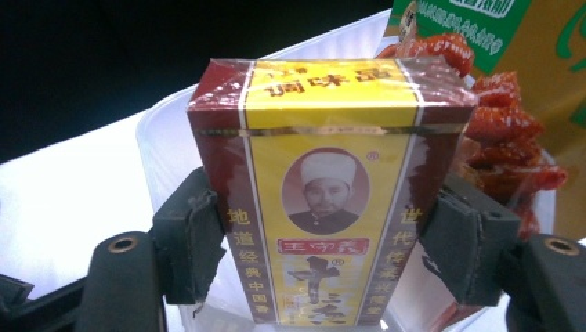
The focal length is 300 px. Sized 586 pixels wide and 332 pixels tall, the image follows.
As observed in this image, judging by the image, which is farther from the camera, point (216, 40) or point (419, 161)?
point (216, 40)

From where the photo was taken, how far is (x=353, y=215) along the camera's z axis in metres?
0.072

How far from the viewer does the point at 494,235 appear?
0.064m

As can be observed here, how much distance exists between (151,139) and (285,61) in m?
0.099

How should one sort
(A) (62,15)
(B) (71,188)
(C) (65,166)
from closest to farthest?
(B) (71,188) < (C) (65,166) < (A) (62,15)

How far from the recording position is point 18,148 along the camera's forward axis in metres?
0.860

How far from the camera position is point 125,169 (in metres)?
0.268

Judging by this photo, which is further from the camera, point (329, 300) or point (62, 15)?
point (62, 15)

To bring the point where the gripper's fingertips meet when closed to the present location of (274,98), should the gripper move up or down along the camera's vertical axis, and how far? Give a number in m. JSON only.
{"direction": "up", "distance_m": 0.018}

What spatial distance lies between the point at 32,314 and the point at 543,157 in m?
0.130

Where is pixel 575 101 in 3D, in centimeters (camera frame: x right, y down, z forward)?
(7.0, -1.6, 7.4)

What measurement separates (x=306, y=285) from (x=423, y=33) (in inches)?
4.53

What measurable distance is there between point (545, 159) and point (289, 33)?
1.227m

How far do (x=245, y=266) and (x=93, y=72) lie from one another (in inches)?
40.32

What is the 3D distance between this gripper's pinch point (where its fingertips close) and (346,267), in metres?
0.034

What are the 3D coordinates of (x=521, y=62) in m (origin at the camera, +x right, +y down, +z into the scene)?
(0.067, -0.030, 0.087)

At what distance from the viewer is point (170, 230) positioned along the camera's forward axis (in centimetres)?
6.4

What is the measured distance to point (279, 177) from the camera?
0.064m

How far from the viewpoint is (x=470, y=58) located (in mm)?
105

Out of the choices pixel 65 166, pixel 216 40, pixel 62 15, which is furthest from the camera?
pixel 216 40

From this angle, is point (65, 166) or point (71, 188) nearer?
point (71, 188)

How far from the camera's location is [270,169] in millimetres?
62

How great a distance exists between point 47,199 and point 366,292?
280mm

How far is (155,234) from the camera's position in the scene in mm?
66

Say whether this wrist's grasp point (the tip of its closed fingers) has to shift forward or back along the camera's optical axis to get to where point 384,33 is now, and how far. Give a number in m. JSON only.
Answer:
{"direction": "forward", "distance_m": 0.074}

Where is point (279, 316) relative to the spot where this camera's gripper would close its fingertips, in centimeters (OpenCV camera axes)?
(-1.4, 5.4, 0.7)

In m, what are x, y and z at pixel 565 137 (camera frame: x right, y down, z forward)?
(0.070, -0.007, 0.077)
